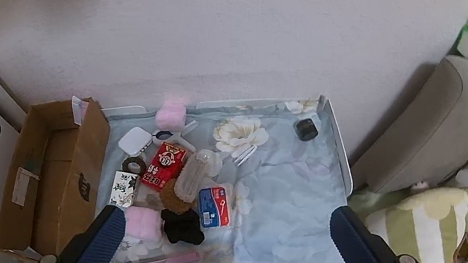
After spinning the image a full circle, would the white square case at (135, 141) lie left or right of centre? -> Left
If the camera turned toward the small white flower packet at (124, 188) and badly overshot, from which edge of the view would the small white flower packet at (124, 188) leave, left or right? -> Right
